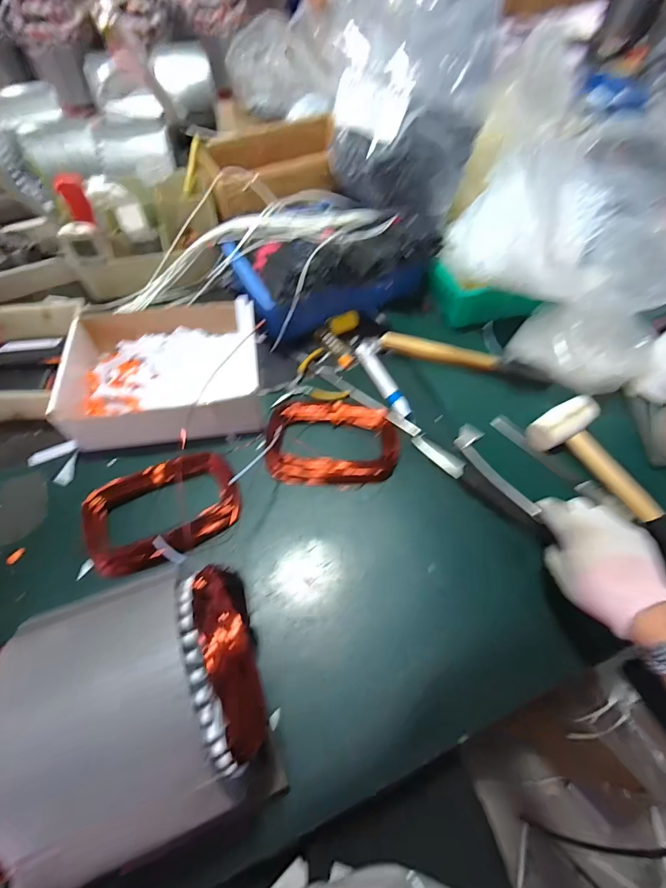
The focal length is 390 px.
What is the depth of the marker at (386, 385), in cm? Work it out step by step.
Edge pixels: (362, 341), (409, 419)
Actual size across the line of sight ≈ 13.6 cm
Size in the image = √((409 - 362)² + (419 - 341)²) = 91 px
Depth = focal length · actual size / size in the image = 390 · 13.6 / 91 = 58.3 cm
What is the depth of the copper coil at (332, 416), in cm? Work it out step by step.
Edge pixels: (265, 442), (399, 442)
Actual size across the line of sight ≈ 17.9 cm
Size in the image = 399 - 265 = 134 px
Depth = focal length · actual size / size in the image = 390 · 17.9 / 134 = 52.1 cm
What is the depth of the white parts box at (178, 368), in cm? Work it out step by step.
Edge pixels: (47, 405), (260, 386)
Actual size across the line of sight ≈ 29.6 cm
Size in the image = √((260 - 47)² + (405 - 386)²) = 214 px
Depth = focal length · actual size / size in the image = 390 · 29.6 / 214 = 53.9 cm
